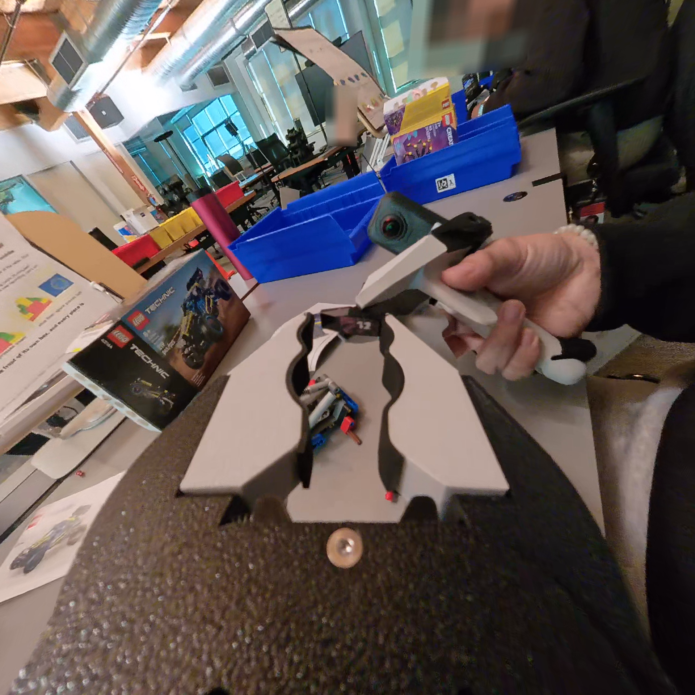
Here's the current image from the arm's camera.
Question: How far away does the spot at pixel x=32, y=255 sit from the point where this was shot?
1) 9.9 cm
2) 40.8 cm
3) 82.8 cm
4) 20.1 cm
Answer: 2) 40.8 cm

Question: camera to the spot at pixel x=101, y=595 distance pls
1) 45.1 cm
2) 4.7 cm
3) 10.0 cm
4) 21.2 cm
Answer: 2) 4.7 cm

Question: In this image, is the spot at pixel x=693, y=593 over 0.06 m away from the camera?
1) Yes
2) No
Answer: 1) Yes

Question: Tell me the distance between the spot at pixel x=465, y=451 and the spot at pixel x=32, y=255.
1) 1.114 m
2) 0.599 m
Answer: 2) 0.599 m

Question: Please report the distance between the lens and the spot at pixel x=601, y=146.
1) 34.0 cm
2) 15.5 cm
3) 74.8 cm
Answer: 3) 74.8 cm

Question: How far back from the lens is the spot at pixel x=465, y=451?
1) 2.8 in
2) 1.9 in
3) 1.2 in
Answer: 1) 2.8 in

